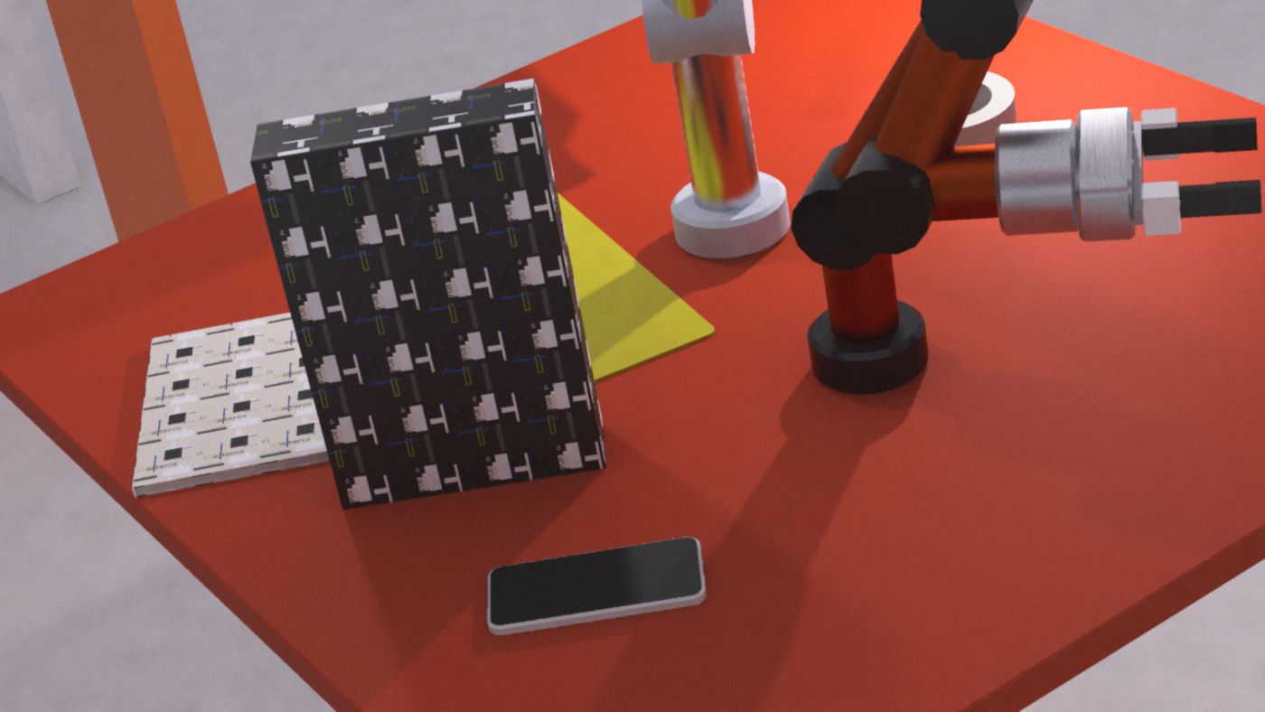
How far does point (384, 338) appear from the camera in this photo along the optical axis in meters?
1.75

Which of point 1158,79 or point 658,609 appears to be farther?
point 1158,79

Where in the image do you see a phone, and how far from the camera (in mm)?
[595,586], 1678 mm

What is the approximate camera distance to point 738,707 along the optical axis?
1.56 metres

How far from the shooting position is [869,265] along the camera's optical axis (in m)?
1.80

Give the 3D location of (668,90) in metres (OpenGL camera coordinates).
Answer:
(0.032, 0.240, -2.321)

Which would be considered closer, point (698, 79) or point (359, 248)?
point (359, 248)

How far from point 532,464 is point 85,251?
253.7 centimetres

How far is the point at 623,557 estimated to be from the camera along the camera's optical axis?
5.581 ft

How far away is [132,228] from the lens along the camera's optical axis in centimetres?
387.9

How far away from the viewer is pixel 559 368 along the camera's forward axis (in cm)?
176.5

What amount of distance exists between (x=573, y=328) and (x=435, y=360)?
3.84 inches

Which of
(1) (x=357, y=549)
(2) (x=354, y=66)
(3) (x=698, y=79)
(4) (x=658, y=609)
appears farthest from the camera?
(2) (x=354, y=66)

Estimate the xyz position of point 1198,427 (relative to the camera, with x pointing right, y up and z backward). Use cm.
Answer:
(38.4, -4.9, -173.7)

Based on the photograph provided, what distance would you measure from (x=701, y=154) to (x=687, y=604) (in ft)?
1.57

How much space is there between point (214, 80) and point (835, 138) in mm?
2703

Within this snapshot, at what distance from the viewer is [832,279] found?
5.956 feet

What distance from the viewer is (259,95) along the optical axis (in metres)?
4.61
